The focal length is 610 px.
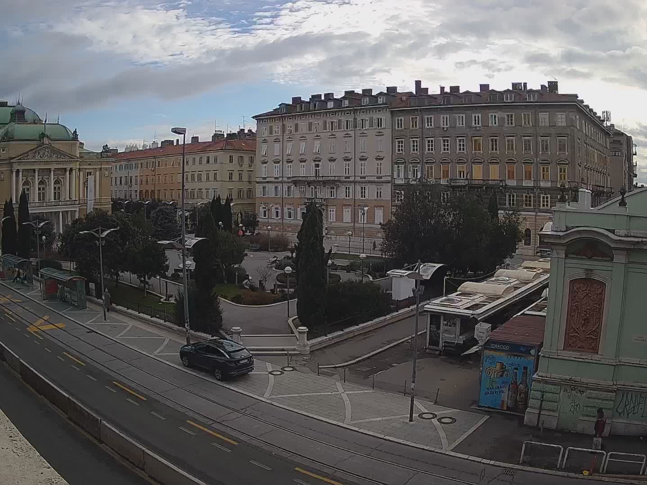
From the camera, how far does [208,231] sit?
34413 mm

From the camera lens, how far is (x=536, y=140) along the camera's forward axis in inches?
2601

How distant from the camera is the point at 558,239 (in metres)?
20.6

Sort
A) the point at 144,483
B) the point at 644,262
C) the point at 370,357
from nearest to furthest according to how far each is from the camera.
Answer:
1. the point at 144,483
2. the point at 644,262
3. the point at 370,357

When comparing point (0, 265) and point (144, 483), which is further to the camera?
point (0, 265)

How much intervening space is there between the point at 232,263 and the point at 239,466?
34.2 metres

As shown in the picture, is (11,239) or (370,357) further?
(11,239)

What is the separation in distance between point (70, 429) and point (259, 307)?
20.5 meters

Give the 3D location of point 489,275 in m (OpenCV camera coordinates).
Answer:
(13.51, 2.68, 48.75)

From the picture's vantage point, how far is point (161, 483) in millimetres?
16653

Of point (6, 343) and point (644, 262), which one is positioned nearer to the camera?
point (644, 262)

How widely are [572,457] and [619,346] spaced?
14.2ft

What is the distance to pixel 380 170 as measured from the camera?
250 ft

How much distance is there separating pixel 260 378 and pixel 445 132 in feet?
170

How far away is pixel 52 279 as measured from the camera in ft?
150

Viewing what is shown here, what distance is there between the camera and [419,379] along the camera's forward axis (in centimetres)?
2684

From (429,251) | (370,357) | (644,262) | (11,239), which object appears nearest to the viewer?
(644,262)

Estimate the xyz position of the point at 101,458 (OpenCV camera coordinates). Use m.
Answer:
(-6.68, 6.53, 18.70)

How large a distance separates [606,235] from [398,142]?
5641cm

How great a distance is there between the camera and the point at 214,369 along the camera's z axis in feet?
87.1

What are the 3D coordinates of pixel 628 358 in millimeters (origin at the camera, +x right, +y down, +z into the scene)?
(10343, 3926, 20164)

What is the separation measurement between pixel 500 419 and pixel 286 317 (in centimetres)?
1824

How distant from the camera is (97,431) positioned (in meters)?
19.8
